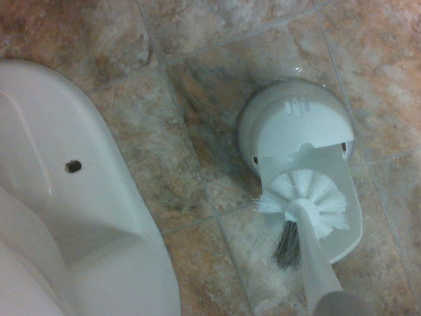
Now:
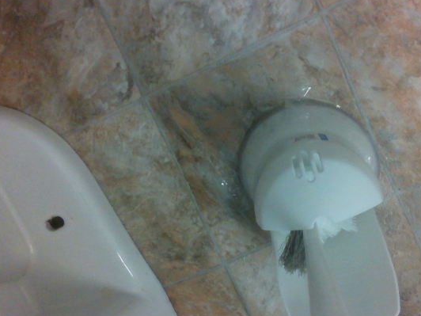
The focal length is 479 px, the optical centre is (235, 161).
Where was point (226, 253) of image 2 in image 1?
[219, 206]
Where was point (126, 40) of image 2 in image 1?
[151, 16]
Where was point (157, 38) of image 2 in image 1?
[177, 16]
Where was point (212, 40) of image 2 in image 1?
[223, 22]
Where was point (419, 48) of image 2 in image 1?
[393, 42]
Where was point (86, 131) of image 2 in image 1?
[108, 90]
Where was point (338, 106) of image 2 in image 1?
[324, 85]
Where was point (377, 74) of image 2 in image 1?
[358, 60]
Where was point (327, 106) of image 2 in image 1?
[315, 84]
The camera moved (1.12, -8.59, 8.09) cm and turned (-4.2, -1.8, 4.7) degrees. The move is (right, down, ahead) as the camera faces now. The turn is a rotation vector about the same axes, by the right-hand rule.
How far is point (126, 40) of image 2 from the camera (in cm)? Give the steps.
In image 1: (151, 16)
Lens distortion: small
With the camera's turn undone = (151, 16) rotated by (4.2, 1.8, -4.7) degrees = (151, -15)
Shift in y = -15 - 40 = -55 px
Pixels from centre = -15 - 161 = -176 px
Depth = (focal length · move down - pixels from centre · move ahead) / shift = (479 · (-8.59) - (-176) · 8.09) / (-55) = (-4114.61 - (-1423.84)) / (-55) = -2690.77 / (-55) = 48.9 cm
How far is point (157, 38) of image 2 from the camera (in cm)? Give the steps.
In image 1: (177, 16)
Lens distortion: small
With the camera's turn undone = (177, 16) rotated by (4.2, 1.8, -4.7) degrees = (178, -18)
Shift in y = -18 - 38 = -56 px
Pixels from centre = -18 - 161 = -179 px
Depth = (focal length · move down - pixels from centre · move ahead) / shift = (479 · (-8.59) - (-179) · 8.09) / (-56) = (-4114.61 - (-1448.11)) / (-56) = -2666.5 / (-56) = 47.6 cm
